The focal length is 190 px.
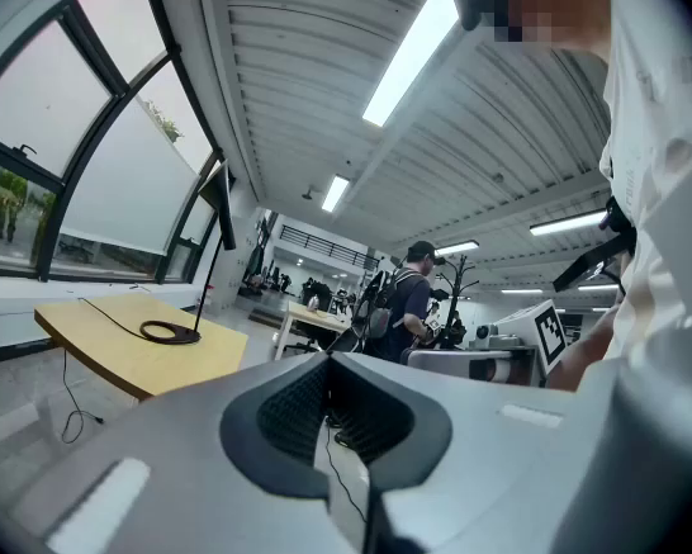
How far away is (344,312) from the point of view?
4.707 metres

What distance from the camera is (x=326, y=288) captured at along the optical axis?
3.229m

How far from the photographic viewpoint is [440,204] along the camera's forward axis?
111.37 inches

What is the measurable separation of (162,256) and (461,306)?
6894 millimetres

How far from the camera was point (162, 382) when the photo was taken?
0.983 ft

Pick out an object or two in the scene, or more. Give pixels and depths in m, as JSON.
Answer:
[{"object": "lamp", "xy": [222, 203], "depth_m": 0.547}]

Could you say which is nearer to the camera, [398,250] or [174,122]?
[174,122]

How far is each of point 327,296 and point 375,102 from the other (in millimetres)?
2707

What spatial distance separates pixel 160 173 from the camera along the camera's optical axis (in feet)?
4.394

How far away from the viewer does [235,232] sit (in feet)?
10.061

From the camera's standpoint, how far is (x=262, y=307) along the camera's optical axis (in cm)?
438.7

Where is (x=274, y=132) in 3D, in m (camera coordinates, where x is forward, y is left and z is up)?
(2.099, 0.961, 2.004)

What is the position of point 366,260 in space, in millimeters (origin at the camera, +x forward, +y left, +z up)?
(4994, -551, 427)

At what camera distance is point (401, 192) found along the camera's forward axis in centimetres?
282.4

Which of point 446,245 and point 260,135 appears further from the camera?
point 446,245

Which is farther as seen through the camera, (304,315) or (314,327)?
(314,327)

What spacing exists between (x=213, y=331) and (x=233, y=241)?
1.400 ft

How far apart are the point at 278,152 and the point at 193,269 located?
2.523 metres
